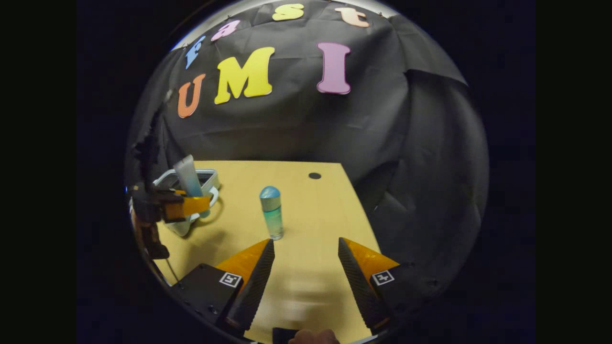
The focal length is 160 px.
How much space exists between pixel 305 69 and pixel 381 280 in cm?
84.6

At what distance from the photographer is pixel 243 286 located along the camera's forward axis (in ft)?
0.240

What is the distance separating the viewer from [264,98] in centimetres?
64.0

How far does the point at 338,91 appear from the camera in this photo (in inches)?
24.26

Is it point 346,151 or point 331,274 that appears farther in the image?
point 346,151

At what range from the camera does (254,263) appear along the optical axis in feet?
0.335

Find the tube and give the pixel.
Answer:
(187, 176)

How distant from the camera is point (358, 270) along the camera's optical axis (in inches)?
3.63

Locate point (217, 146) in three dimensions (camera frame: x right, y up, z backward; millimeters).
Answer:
(-496, 263, -792)

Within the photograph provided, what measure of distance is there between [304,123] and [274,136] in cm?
16.9

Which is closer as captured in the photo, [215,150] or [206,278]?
[206,278]

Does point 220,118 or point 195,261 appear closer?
point 195,261

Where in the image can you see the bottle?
(271, 213)

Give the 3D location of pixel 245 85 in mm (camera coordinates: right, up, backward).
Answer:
(-287, 572, -597)

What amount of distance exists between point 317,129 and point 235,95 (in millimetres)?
477

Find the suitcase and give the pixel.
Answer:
(211, 178)

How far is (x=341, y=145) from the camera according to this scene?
0.790 meters

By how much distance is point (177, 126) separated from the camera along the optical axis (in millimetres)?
637

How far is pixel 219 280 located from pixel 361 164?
0.902 metres

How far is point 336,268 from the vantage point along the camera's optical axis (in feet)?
0.970
